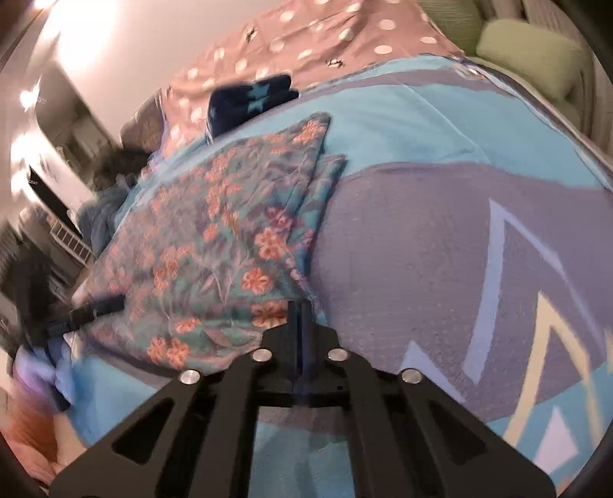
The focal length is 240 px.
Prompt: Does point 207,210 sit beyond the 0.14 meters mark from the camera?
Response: Yes.

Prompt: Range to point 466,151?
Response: 0.152 meters.

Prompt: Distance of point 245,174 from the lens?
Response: Roughly 0.242 meters.

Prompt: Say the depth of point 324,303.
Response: It's roughly 0.122 meters from the lens.

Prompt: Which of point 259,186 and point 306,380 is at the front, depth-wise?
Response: Point 306,380, I think.

